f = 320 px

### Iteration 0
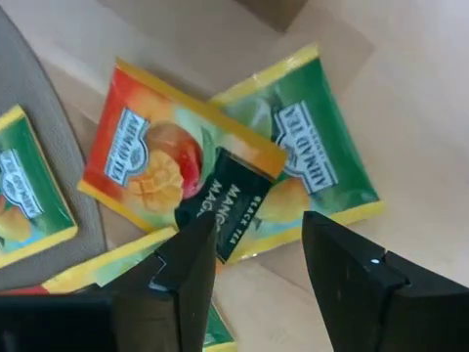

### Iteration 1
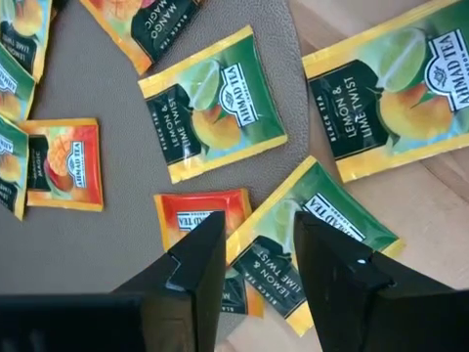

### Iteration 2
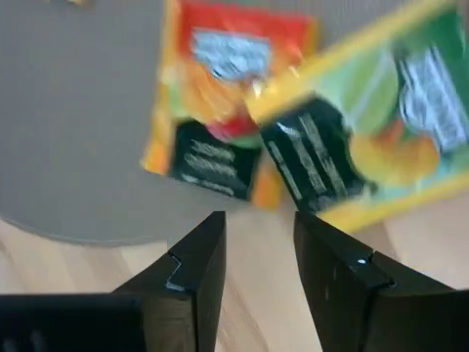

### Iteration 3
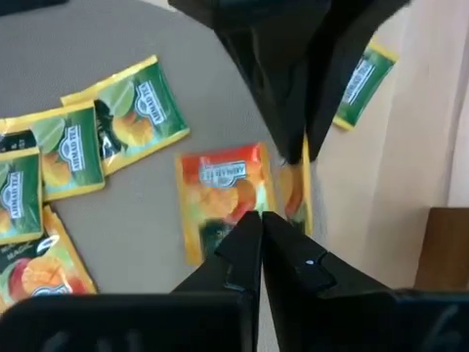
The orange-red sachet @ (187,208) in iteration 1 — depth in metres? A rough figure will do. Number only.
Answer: 0.19
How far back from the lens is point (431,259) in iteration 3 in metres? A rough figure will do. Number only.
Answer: 0.20
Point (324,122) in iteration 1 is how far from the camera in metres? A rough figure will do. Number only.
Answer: 0.16
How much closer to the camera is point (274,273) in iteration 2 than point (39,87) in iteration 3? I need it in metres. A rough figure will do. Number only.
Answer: 0.09
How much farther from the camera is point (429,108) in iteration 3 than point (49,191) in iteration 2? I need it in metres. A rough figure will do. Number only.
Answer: 0.05
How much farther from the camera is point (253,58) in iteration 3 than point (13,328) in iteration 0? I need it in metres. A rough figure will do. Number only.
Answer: 0.08
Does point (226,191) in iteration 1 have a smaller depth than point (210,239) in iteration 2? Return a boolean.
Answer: False
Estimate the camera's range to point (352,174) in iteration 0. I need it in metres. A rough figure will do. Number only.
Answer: 0.11
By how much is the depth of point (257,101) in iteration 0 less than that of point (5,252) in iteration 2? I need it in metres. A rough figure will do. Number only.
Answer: 0.08
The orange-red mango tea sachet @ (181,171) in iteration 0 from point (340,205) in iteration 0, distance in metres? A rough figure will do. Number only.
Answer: 0.06
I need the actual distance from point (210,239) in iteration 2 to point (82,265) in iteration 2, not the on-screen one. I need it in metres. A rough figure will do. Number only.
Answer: 0.13
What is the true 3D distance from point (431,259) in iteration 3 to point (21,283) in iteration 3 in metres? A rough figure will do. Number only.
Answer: 0.27
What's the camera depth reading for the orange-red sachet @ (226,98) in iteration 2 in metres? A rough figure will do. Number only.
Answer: 0.13
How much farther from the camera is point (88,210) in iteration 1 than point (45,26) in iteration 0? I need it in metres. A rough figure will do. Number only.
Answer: 0.09
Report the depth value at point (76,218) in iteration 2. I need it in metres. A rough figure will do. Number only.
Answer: 0.17
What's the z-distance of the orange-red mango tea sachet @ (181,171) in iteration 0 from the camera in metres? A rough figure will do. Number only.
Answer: 0.12
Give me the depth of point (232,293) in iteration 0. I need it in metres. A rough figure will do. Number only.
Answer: 0.14
